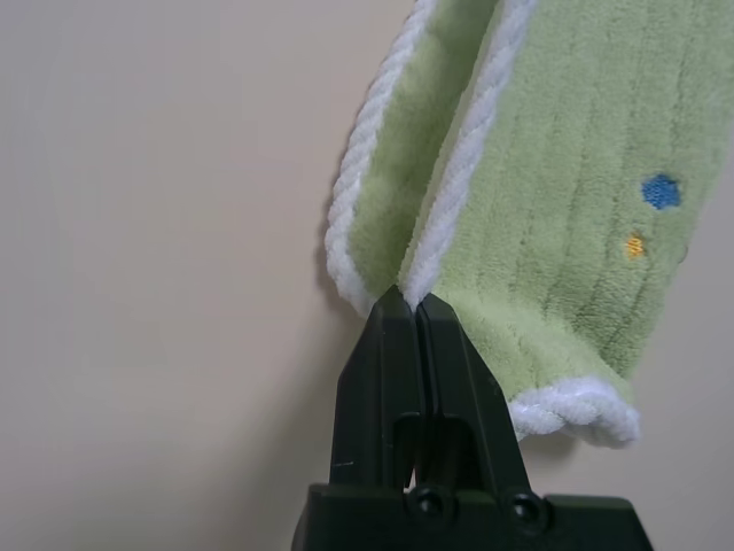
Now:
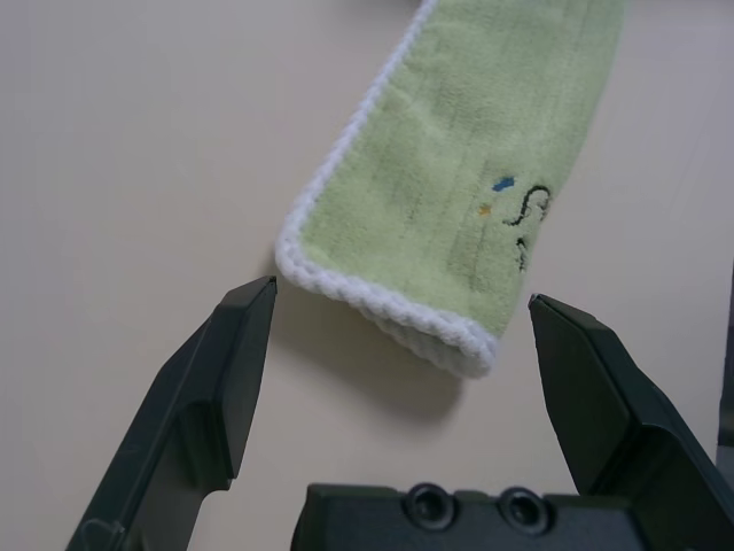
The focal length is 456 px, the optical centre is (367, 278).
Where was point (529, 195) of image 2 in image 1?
moved
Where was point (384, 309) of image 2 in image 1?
hidden
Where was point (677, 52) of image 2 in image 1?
out of view
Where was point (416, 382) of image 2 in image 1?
hidden
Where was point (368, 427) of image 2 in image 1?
hidden
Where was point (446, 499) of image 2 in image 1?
on the gripper
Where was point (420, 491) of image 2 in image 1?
on the gripper
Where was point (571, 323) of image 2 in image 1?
on the gripper
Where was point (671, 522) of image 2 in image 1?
on the gripper
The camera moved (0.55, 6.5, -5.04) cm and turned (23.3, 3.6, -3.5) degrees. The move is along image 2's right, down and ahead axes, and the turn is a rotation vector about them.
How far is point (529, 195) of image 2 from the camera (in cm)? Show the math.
Same point in image 1: it moved, so can't triangulate
Depth by eye ≈ 19.2 cm
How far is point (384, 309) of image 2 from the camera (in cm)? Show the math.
Same point in image 1: hidden, so can't triangulate
Depth by eye ≈ 15.8 cm
